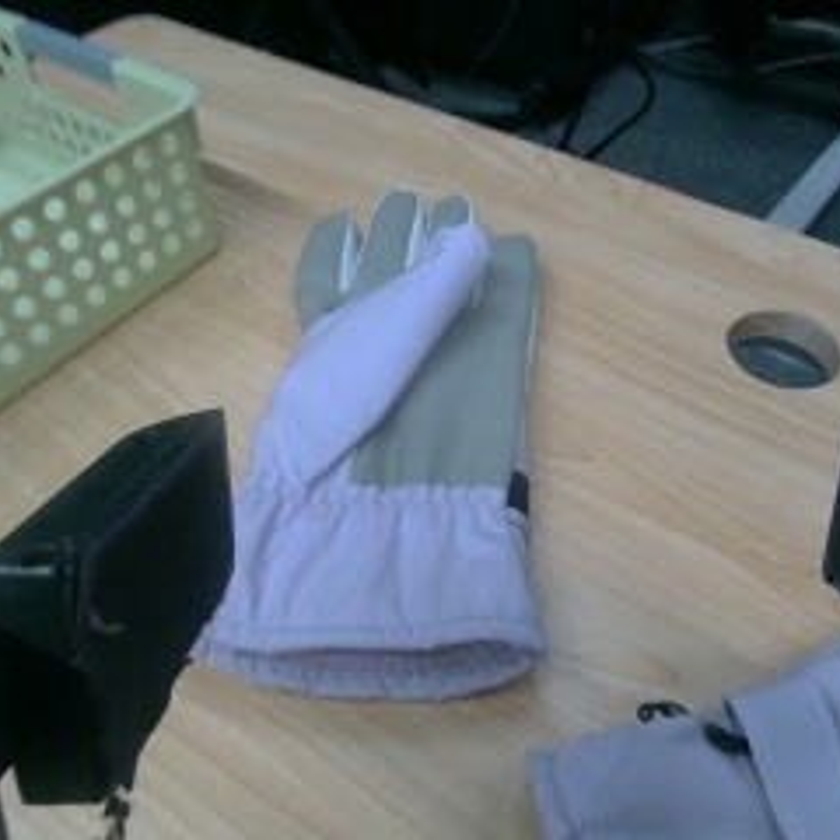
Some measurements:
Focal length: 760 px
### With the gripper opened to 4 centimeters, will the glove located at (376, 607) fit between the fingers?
Nope

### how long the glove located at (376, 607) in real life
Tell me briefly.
The real-world length of the glove located at (376, 607) comes to approximately 18.1 centimeters.

